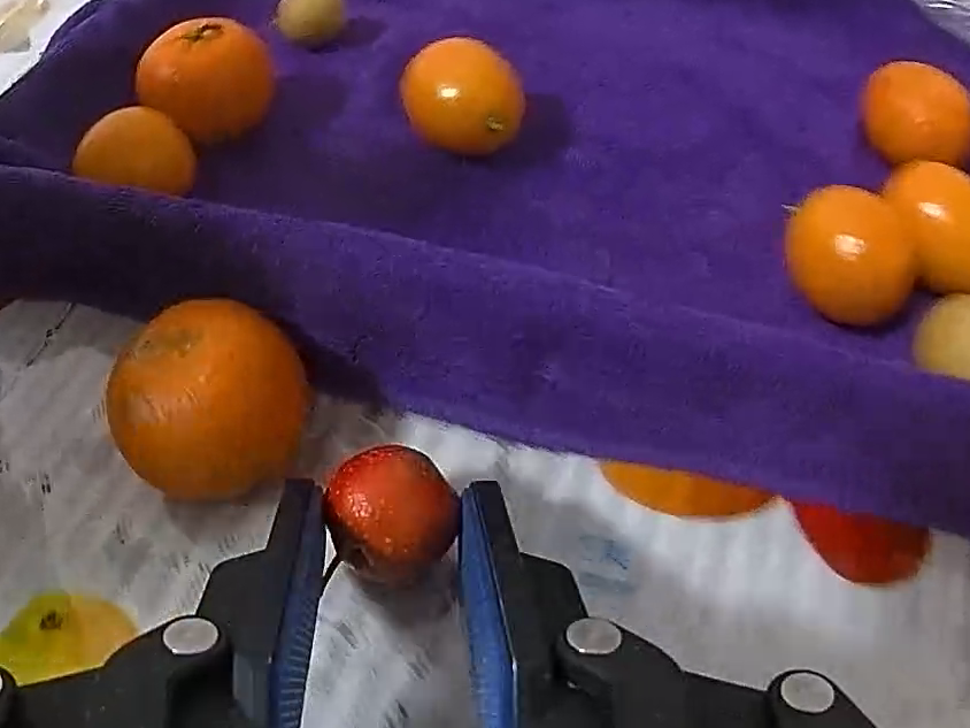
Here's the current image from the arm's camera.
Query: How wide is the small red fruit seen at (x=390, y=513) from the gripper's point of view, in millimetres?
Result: Around 23mm, I'd say.
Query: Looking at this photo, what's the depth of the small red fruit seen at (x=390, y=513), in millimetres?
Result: About 110mm.
